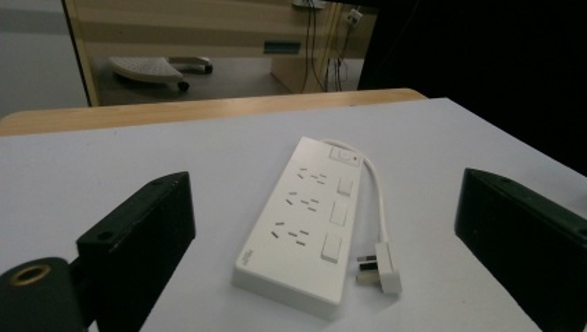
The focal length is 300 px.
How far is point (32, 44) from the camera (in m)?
1.096
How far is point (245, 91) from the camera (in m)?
1.945
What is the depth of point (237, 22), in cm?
141.3
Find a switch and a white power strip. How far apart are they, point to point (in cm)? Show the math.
Switch: at (332, 240), depth ~ 26.4 cm
White power strip: at (290, 266), depth ~ 23.7 cm
Gap across the image ~ 4.0 cm
Depth gap = 26.4 - 23.7 = 2.7 cm
Straight-line distance = sqrt(gap across the image**2 + depth gap**2) = sqrt(4.0**2 + 2.7**2) = 4.8 cm
